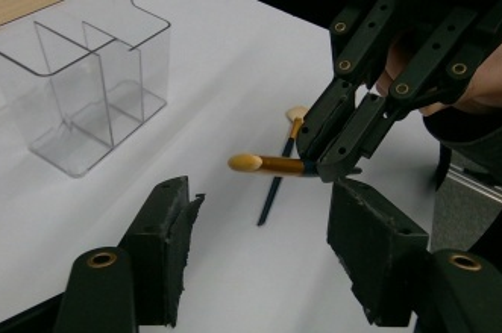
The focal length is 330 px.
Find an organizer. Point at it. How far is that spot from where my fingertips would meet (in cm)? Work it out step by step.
Where the fingertips would meet: at (260, 203), depth ~ 11.4 cm
Organizer: at (109, 91), depth ~ 25.0 cm
Ahead = object depth - fingertip depth = 25.0 - 11.4 = 13.6 cm
Right of the fingertips ~ -10.3 cm
Down from the fingertips ~ -7.6 cm
Distance = sqrt(ahead**2 + right**2 + down**2) = sqrt(13.6**2 + (-10.3)**2 + (-7.6)**2) = 18.7 cm
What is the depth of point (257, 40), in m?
0.44
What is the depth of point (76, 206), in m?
0.26
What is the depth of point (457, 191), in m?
1.23
